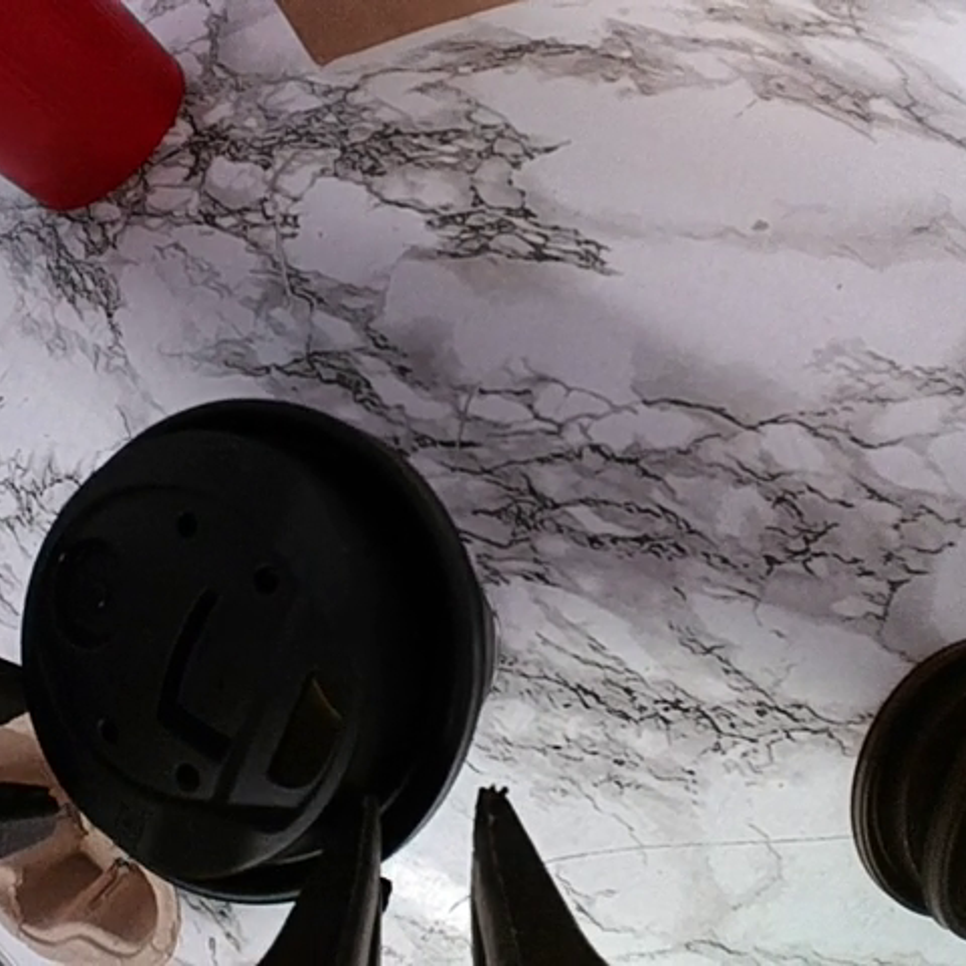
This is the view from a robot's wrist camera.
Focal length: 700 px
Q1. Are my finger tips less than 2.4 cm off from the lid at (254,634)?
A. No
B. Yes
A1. A

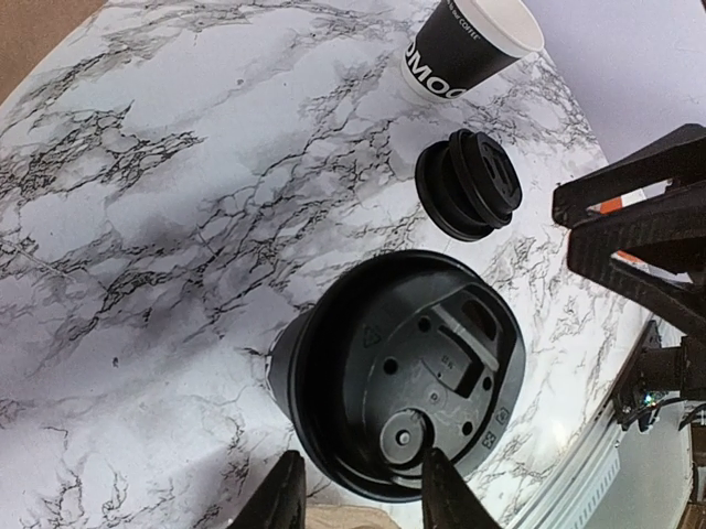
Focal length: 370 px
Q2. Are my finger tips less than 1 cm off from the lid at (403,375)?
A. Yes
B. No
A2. B

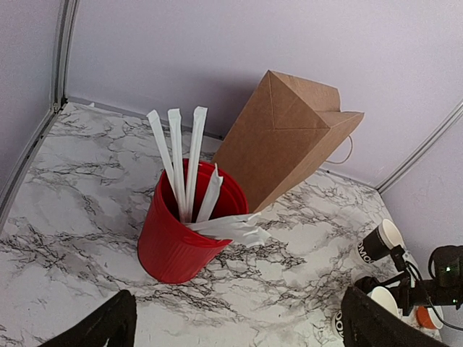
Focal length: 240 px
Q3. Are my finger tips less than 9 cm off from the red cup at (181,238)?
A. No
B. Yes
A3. A

